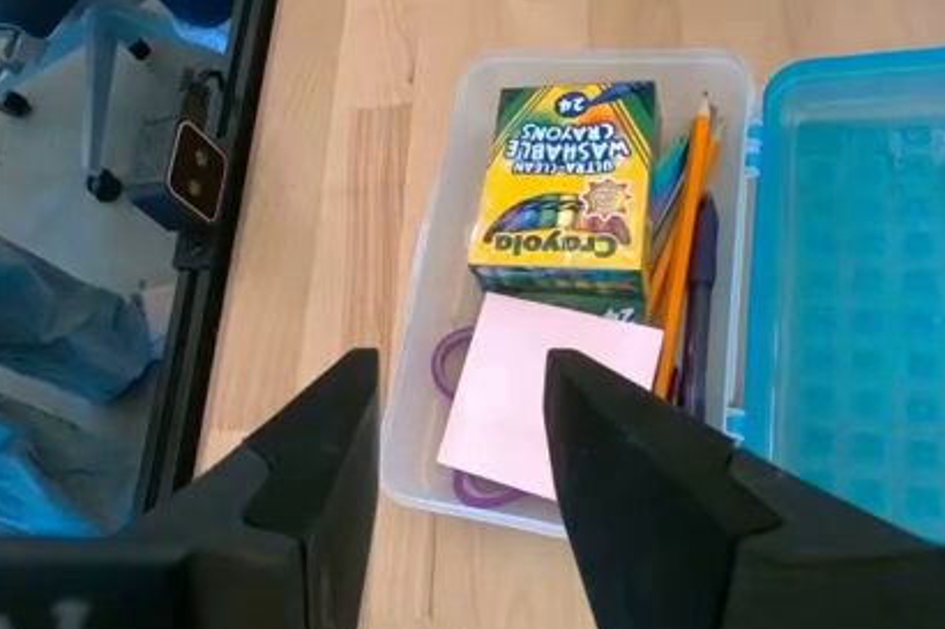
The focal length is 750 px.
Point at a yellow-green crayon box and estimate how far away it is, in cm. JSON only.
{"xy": [565, 187], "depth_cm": 31.8}
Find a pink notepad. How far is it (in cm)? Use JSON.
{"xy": [503, 388], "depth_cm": 31.2}
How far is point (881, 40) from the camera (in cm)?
34.4
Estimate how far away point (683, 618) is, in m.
0.07
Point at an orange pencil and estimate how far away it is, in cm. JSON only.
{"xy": [690, 199], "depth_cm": 32.2}
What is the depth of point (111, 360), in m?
1.13
